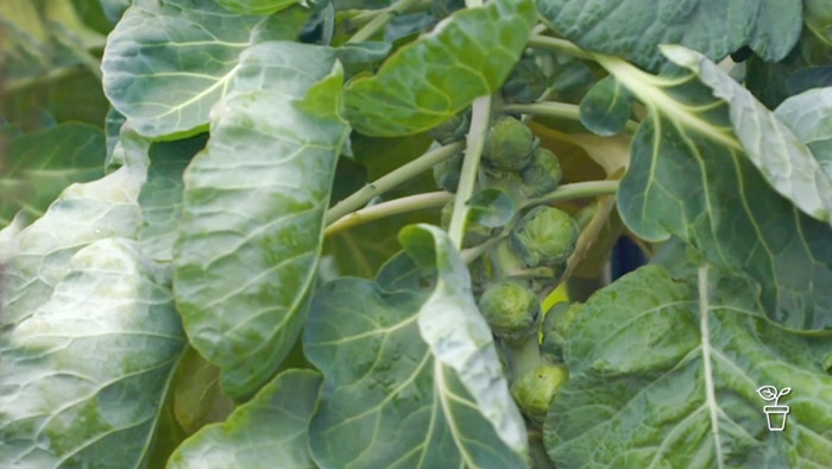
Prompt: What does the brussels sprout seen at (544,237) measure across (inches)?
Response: 1.3 in.

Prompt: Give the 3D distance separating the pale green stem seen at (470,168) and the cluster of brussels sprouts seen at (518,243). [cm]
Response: 4.4 cm.

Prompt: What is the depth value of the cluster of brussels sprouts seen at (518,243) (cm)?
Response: 78.1 cm.

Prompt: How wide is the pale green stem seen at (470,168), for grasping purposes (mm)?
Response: 8 mm.

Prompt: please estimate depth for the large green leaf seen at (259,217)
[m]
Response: 0.696 m.

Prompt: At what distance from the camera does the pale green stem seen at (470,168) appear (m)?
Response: 0.769 m.

